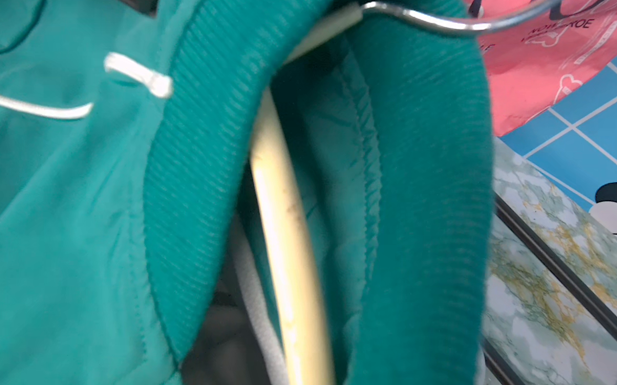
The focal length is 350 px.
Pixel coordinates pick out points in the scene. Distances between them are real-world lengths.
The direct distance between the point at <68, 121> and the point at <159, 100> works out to 66 millimeters.
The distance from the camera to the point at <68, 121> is 132 millimeters.
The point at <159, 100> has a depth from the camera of 89 millimeters.
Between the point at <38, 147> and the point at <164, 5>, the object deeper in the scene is the point at <38, 147>.
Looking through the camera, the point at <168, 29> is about 88 millimeters away.
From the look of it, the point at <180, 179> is 85 millimeters from the camera.
